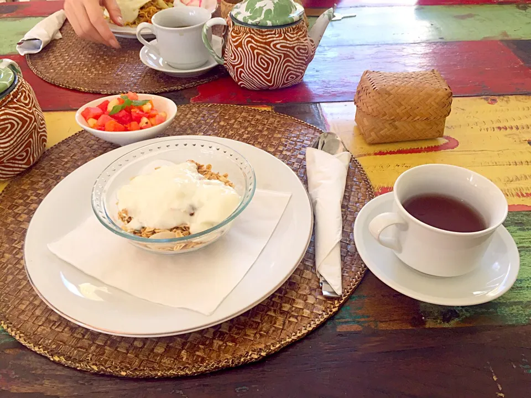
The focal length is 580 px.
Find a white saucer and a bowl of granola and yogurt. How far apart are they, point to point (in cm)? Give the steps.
White saucer: pixel (437, 286), depth ≈ 48.6 cm
Bowl of granola and yogurt: pixel (174, 194), depth ≈ 52.4 cm
Difference across the image ≈ 24.1 cm
Depth difference = 52.4 − 48.6 = 3.8 cm
Straight-line distance = √(difference across the image² + depth difference²) = √(24.1² + 3.8²) = 24.4 cm
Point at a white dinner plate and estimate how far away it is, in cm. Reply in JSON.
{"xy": [132, 308], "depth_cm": 47.4}
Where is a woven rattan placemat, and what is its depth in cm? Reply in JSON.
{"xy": [105, 68], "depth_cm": 83.2}
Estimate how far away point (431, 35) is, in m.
0.920
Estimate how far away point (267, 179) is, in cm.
59.1
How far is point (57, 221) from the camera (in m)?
0.550
